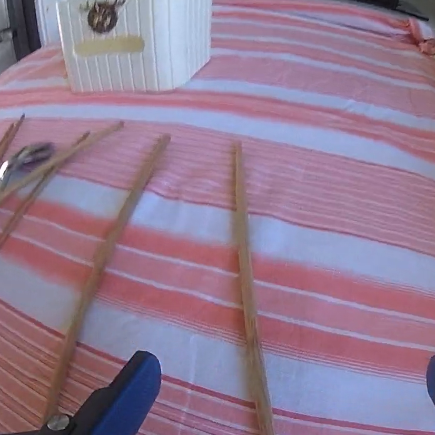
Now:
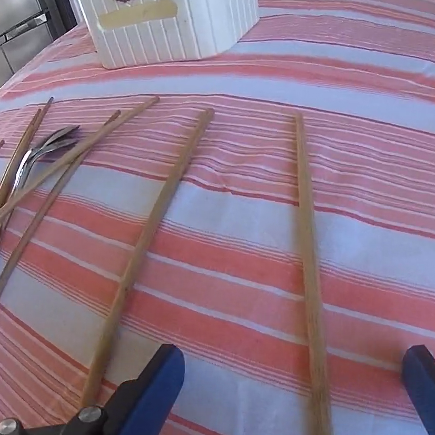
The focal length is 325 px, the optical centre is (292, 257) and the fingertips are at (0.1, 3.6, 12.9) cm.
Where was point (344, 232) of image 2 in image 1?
[271, 229]
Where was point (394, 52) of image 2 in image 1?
[323, 92]
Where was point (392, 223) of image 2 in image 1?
[309, 223]
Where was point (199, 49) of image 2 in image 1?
[158, 83]
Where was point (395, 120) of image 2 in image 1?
[318, 147]
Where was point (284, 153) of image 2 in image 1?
[226, 172]
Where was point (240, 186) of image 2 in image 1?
[190, 196]
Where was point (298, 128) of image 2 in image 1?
[237, 153]
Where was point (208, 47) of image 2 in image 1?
[166, 81]
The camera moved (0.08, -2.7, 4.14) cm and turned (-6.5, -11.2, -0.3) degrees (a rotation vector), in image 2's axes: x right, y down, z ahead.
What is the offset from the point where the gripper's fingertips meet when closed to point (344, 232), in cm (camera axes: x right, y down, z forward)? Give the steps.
Match in image 1: (271, 229)
Lens distortion: small
Corrected for the turn = (271, 229) rotated by (6.5, 11.2, 0.3) degrees = (335, 191)
Shift in y = 191 - 232 = -41 px
Pixels from centre = 191 - 257 = -66 px
Depth = (focal length · move down - pixels from centre · move ahead) / shift = (325 · (-2.7) - (-66) · 4.14) / (-41) = (-877.5 - (-273.24)) / (-41) = -604.26 / (-41) = 14.7 cm
Right of the camera = (x - centre x) · depth / focal length = (344 - 292) · 14.7 / 325 = 2.4 cm
Down from the camera = (y - centre y) · depth / focal length = (232 - 257) · 14.7 / 325 = -1.1 cm
Offset = (right, down, depth) - fingertips = (2.4, -1.1, 14.7) - (0.1, 3.6, 12.9) = (2.3, -4.7, 1.8) cm
If I closed now, would that point be between the fingertips? no
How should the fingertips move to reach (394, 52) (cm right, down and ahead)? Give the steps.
Match in image 1: (323, 92)
Lens distortion: too large to triangulate
Depth ≈ 23.8 cm
Right of the camera ≈ 9.1 cm
Down from the camera ≈ -18.3 cm
Offset = (right, down, depth) - fingertips = (9.1, -18.3, 23.8) - (0.1, 3.6, 12.9) = (9.0, -21.9, 10.9) cm
If I closed now, would that point be between the fingertips? no
